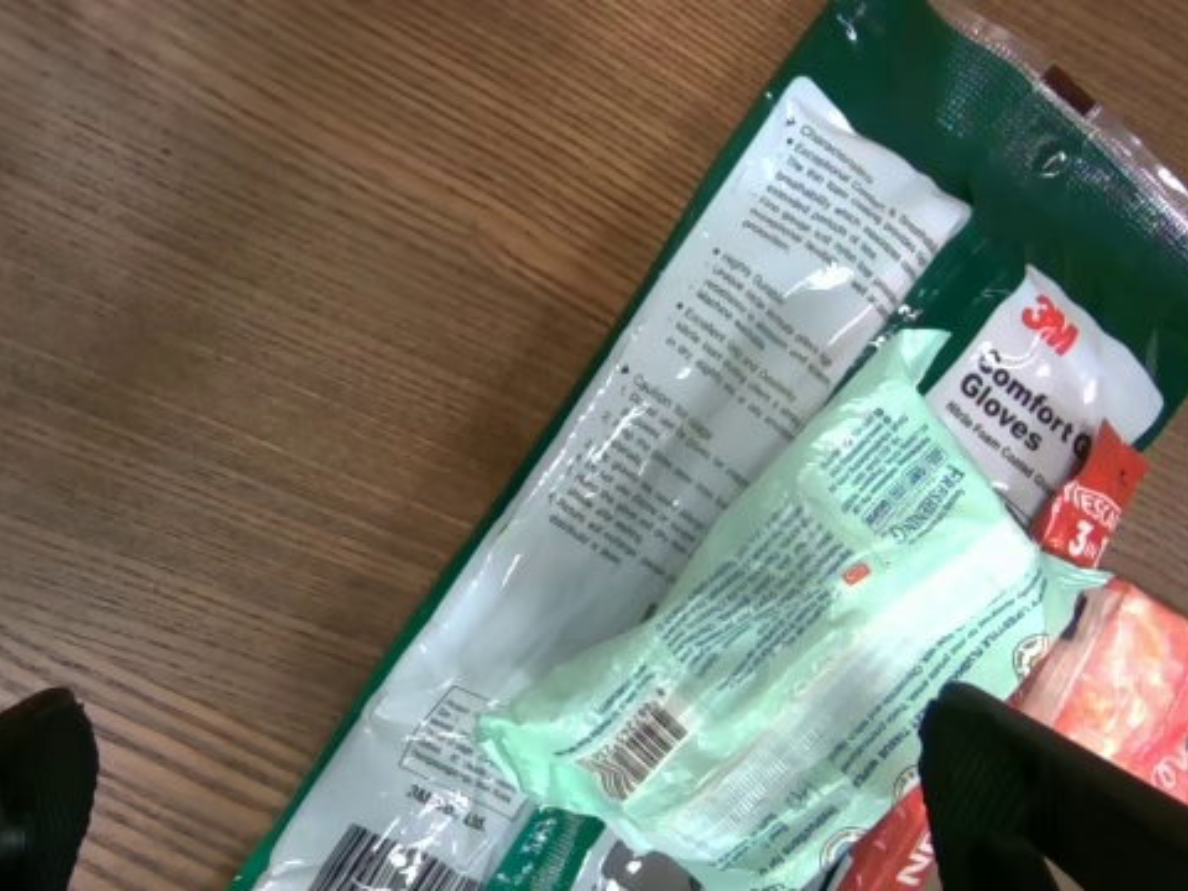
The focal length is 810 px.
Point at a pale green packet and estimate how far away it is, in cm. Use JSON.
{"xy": [721, 731], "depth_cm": 16.3}
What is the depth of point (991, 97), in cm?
19.2
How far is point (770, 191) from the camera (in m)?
0.18
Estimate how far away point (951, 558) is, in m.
0.16
